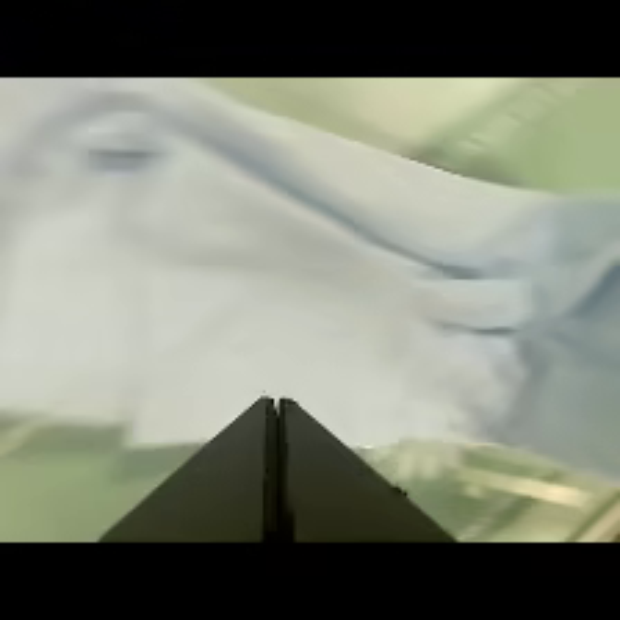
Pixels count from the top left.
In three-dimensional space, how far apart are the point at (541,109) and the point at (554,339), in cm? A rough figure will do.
15 cm
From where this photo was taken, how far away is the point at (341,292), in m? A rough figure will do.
0.38 m
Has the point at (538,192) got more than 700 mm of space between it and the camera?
No
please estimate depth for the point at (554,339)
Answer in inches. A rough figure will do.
18 in
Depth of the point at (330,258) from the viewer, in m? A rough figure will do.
0.37 m
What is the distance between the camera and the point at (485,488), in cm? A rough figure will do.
46 cm
